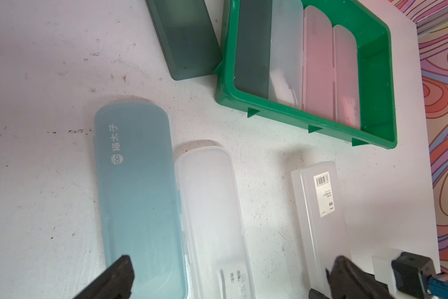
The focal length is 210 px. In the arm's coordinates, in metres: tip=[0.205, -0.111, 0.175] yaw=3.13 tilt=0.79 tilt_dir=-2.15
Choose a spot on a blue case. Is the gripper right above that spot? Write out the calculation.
Blue case: pixel (139, 212)
Going straight down, the gripper lands at: (165, 222)
Error right in the image ~ -0.027 m
Error up in the image ~ 0.012 m
Image right, in the arm's axes = (cos(yaw), sin(yaw)) = (cos(3.13), sin(3.13)) = (-1.000, 0.012)
Image up, in the arm's axes = (-sin(yaw), cos(yaw)) = (-0.012, -1.000)
Move = error right * image right + error up * image up = -0.027 * (-1.000, 0.012) + 0.012 * (-0.012, -1.000) = (0.027, -0.012) m
Target = tip + move = (0.205, -0.111) + (0.027, -0.012) = (0.232, -0.123) m
Distance to move = sqrt(0.027**2 + (-0.012)**2) = 0.030 m
Lined up (within 0.02 m)? 0.030 >= 0.02, so no
